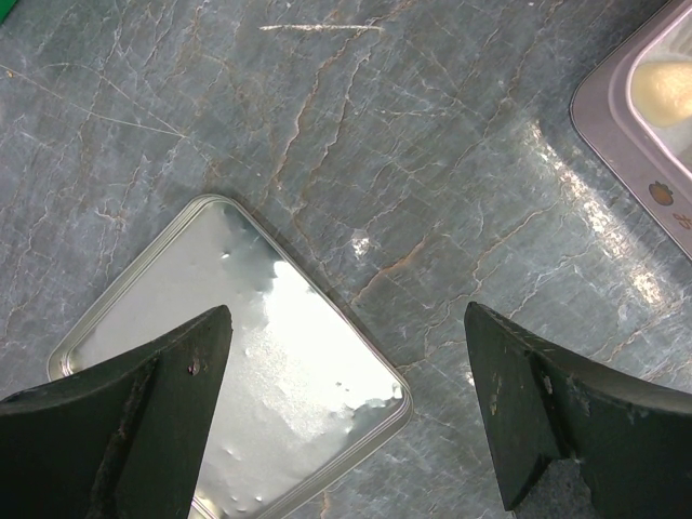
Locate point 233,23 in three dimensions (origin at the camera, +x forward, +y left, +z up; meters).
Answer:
(0.233, 0.066, 0.132)

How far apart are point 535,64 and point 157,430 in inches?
9.17

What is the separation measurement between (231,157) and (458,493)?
0.834 feet

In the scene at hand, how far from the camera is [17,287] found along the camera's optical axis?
0.285 metres

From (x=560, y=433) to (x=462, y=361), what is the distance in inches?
6.94

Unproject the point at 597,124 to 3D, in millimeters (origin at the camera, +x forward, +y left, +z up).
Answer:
(197, -115, 64)

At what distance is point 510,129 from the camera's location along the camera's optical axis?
22.6cm

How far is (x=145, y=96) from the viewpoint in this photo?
248 mm

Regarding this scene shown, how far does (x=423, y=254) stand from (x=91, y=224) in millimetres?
210

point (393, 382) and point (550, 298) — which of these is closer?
point (550, 298)

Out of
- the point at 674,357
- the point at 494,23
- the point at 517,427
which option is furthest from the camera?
the point at 674,357

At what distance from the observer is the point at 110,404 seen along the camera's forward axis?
7.5cm

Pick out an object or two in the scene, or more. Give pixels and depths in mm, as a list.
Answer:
- tin lid (239,369): 272 mm

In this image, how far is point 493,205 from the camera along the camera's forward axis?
0.234 metres

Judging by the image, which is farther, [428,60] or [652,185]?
[428,60]

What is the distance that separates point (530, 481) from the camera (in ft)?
0.315

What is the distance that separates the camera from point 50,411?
0.201 feet

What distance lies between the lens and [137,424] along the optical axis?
0.276 ft
